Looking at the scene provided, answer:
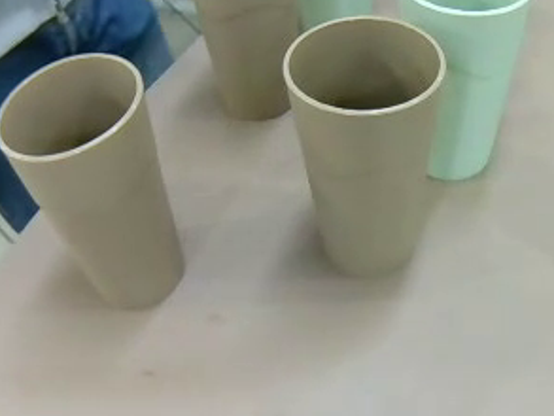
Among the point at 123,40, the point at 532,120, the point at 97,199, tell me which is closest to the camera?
the point at 97,199

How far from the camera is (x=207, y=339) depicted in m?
0.449

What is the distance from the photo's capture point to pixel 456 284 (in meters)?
0.454

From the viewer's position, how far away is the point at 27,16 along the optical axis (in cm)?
70.5

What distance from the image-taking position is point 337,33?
396 mm

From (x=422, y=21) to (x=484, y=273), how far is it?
17.8cm

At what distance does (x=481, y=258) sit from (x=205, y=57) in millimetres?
337

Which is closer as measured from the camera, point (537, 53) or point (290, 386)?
point (290, 386)

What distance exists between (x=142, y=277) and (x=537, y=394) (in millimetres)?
265

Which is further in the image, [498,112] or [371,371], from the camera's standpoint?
[498,112]

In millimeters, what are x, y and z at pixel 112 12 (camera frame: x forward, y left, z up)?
(844, 216, 251)

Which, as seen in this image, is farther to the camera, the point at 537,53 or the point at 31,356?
the point at 537,53

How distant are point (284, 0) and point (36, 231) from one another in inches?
10.36

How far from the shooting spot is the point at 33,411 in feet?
1.401

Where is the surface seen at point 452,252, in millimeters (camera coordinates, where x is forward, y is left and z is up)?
(472, -124, -31)

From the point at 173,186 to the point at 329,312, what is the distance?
17.4 cm

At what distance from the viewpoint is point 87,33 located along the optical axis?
0.818 metres

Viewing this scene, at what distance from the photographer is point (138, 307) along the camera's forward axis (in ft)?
1.538

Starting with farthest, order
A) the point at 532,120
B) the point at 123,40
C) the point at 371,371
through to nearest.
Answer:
the point at 123,40, the point at 532,120, the point at 371,371

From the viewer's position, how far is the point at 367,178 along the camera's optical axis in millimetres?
380

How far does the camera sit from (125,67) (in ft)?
1.266

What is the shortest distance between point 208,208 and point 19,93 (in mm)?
186

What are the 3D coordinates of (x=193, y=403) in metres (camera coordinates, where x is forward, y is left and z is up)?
(0.419, 0.055, -0.122)
